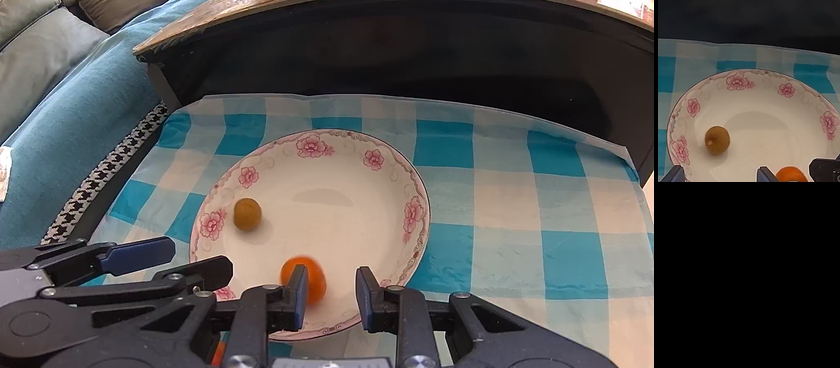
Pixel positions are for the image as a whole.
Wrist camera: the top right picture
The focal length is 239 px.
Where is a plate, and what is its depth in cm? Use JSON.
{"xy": [830, 120], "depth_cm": 25.0}
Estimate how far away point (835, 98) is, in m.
0.31
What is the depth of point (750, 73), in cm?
28.4
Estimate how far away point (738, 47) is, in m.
0.32
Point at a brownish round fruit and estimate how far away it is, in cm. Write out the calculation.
Pixel: (717, 140)
Edge pixels: (717, 125), (717, 155)
Size in the image = 155 − 125 = 30 px
True size ≈ 2.9 cm
Depth = focal length × true size / size in the image = 239 × 2.9 / 30 = 23.1 cm
